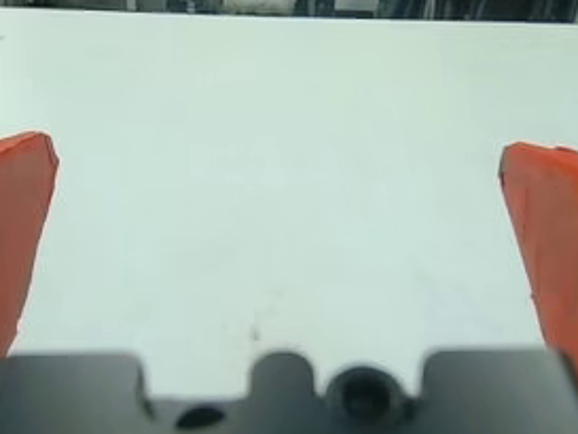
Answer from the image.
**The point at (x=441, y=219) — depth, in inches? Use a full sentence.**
The estimated depth of the point at (x=441, y=219) from the camera is 12.9 inches.

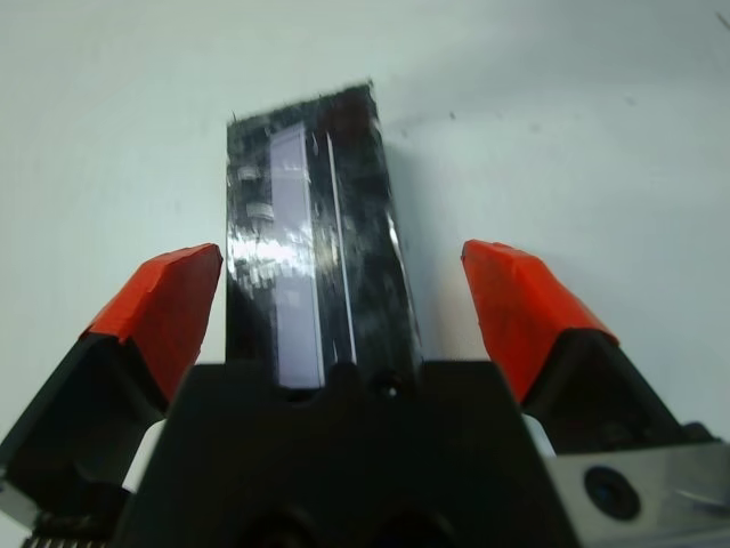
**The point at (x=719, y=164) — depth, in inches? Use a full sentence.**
The estimated depth of the point at (x=719, y=164) from the camera is 4.6 inches.

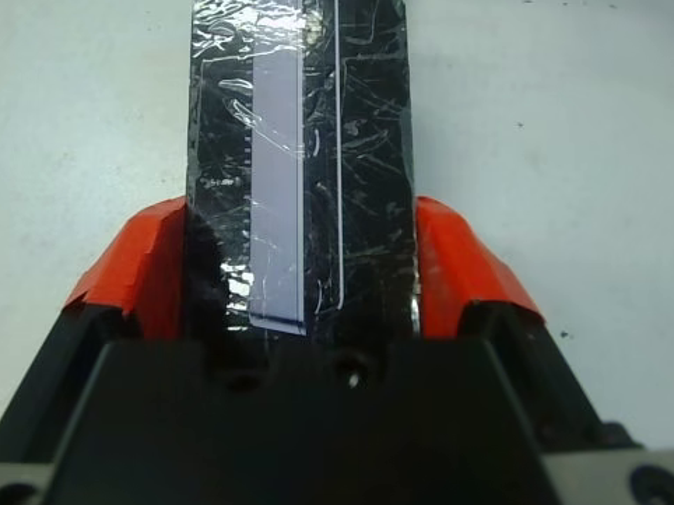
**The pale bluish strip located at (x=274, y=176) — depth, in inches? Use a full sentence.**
The estimated depth of the pale bluish strip located at (x=274, y=176) from the camera is 4.3 inches.

